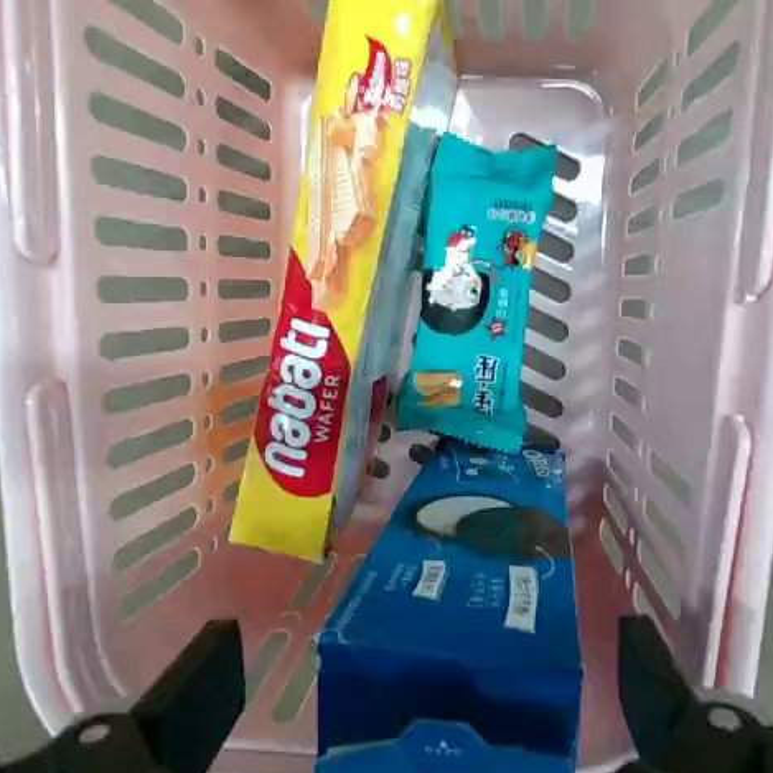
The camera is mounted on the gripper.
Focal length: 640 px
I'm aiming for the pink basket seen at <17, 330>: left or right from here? Left.
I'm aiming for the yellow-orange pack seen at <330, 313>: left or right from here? Left.
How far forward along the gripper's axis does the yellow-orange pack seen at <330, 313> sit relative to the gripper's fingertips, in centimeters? About 6.0 cm.
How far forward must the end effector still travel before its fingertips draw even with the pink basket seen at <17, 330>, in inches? About 0.5 in.
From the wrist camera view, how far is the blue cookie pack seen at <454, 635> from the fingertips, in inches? About 0.6 in.
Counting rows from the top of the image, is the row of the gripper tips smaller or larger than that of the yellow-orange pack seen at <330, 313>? Larger.
